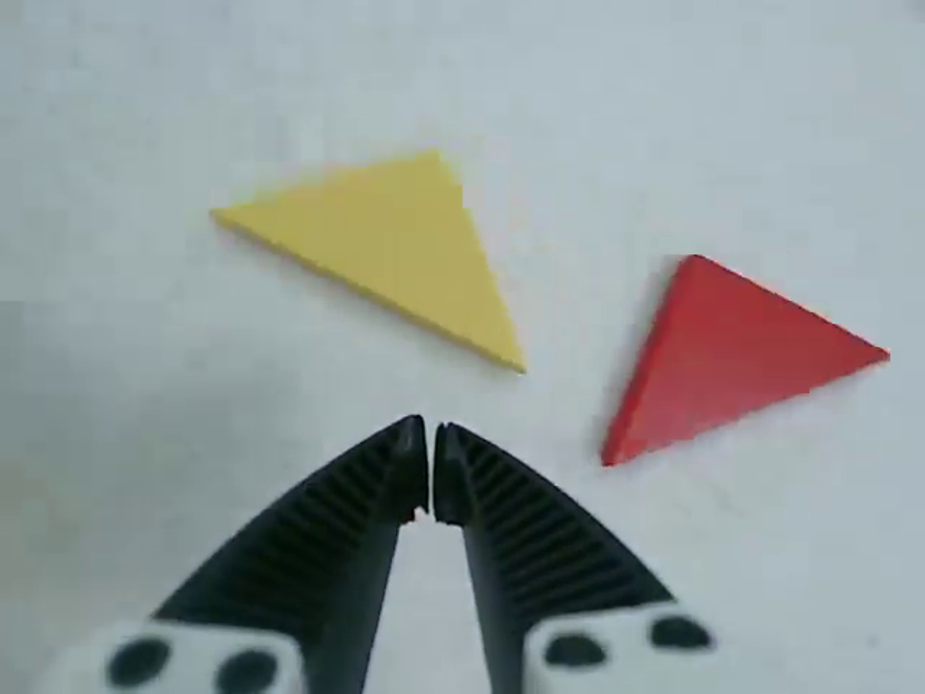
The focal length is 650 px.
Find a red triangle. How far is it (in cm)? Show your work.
Position in the image: (721, 356)
Endpoints: (687, 256), (747, 414)
Span in the image = sqrt((747 - 687)**2 + (414 - 256)**2) = 169 px
Actual span ~ 4.9 cm
Depth = focal length * actual span / span in the image = 650 * 4.9 / 169 = 18.8 cm
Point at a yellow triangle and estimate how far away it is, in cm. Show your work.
Position in the image: (382, 239)
Endpoints: (366, 295), (438, 152)
Span in the image = sqrt((438 - 366)**2 + (295 - 152)**2) = 160 px
Actual span ~ 4.8 cm
Depth = focal length * actual span / span in the image = 650 * 4.8 / 160 = 19.5 cm
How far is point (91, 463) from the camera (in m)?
0.177
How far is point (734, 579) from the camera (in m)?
0.190
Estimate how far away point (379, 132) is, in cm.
19.6
